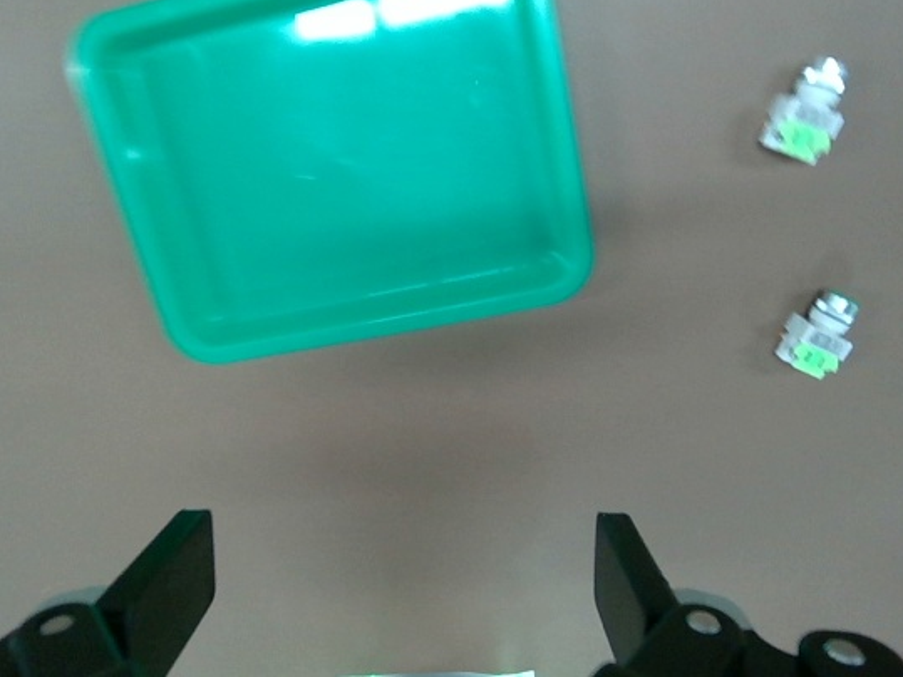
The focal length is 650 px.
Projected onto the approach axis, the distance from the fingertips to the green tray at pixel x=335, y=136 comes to 33 centimetres.
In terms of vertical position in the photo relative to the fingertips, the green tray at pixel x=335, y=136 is further up.
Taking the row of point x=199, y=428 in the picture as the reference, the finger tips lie below it.
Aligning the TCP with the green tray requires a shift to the left.
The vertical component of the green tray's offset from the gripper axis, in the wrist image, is 14 centimetres up.
